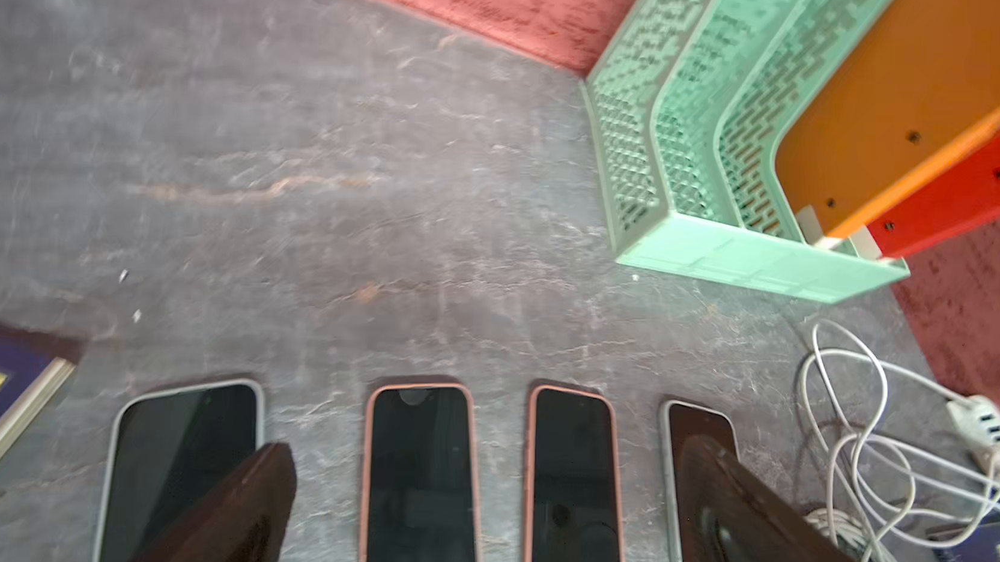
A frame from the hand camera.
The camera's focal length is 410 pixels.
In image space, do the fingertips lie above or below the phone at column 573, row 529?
In the picture, the fingertips are above the phone at column 573, row 529.
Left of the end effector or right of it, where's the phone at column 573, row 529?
Right for the phone at column 573, row 529.
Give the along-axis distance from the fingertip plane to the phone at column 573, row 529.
It's 10 cm.
